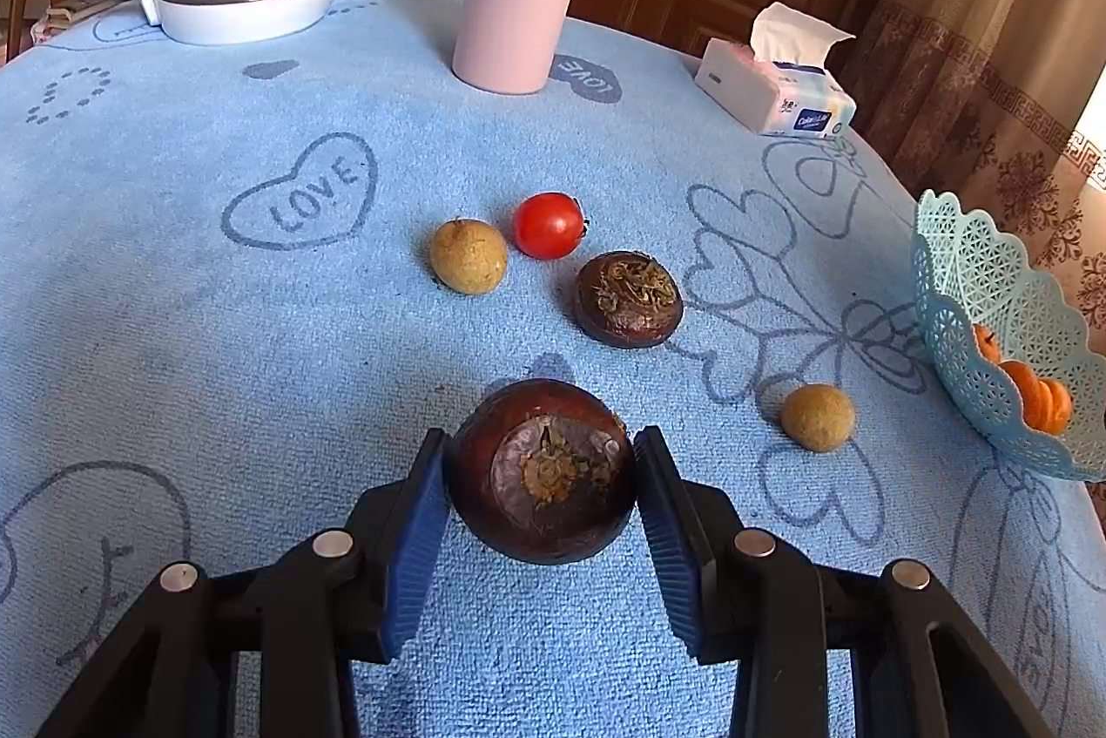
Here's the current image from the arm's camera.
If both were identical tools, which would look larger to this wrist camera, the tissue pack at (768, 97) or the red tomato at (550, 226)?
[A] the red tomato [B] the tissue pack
A

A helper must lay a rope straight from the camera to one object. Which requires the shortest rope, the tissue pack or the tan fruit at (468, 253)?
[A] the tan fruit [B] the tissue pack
A

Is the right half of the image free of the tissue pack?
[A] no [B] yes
A

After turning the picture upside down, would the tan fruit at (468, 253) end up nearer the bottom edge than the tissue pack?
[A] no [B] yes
A

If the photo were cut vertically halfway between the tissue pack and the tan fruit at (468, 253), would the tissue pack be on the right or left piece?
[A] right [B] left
A

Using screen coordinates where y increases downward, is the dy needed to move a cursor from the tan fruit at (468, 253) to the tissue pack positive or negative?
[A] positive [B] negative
B

